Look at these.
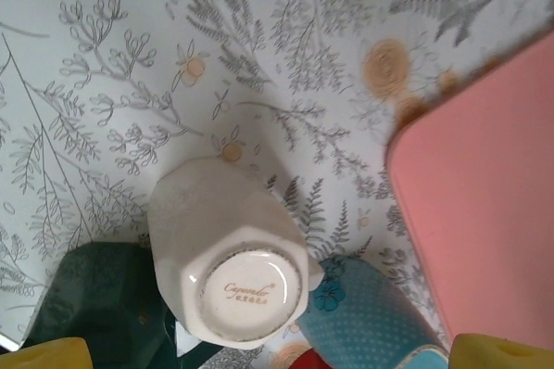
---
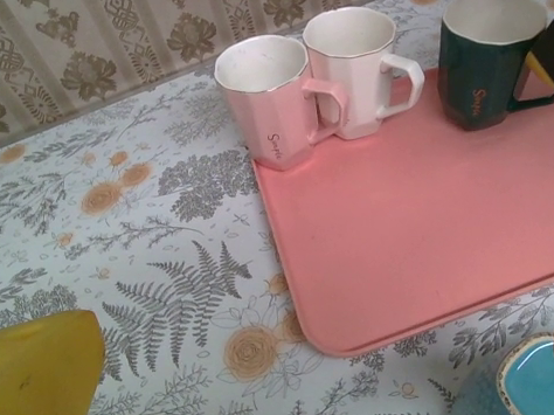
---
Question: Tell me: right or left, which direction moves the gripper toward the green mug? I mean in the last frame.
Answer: Right.

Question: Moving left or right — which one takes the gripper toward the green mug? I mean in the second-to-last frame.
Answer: Left.

